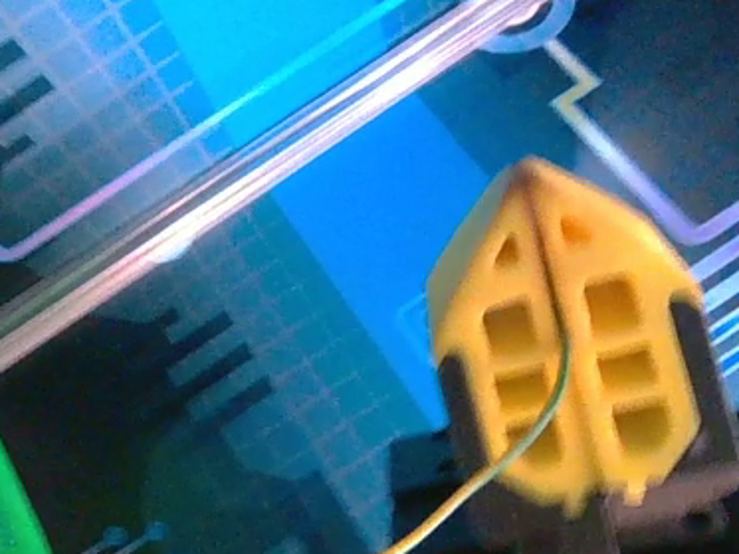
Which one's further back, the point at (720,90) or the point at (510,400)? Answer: The point at (720,90).
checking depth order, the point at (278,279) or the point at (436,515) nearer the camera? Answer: The point at (436,515).
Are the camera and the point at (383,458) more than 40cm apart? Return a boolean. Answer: True
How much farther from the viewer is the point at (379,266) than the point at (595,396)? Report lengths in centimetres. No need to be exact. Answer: 64cm.
